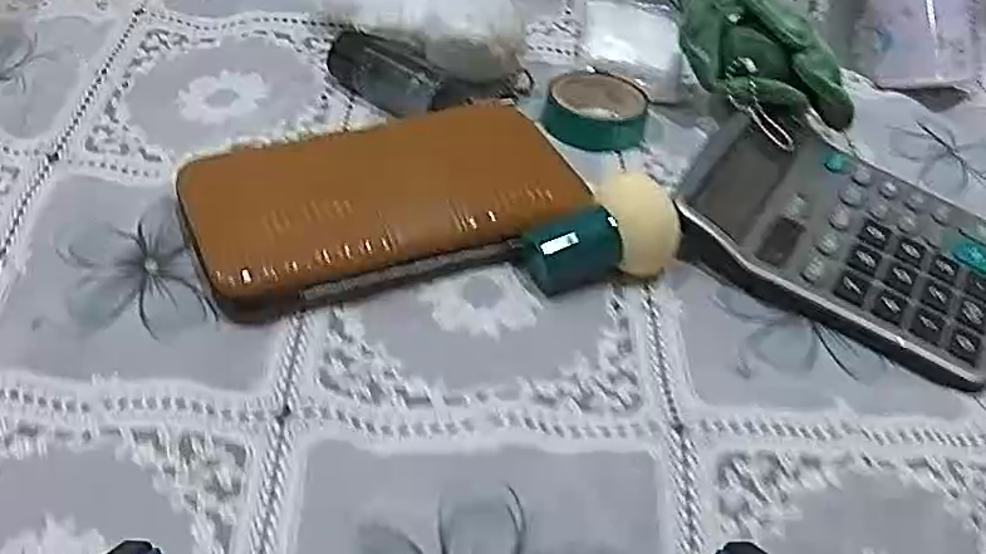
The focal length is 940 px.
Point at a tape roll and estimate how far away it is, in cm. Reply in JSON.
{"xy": [595, 109], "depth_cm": 40.2}
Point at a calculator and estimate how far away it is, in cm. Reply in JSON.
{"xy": [819, 229], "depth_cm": 34.6}
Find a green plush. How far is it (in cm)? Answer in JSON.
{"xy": [756, 53], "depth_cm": 38.8}
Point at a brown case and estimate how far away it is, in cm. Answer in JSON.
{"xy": [289, 217], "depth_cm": 32.2}
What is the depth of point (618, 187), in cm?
32.6
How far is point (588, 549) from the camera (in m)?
0.247
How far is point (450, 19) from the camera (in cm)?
40.3
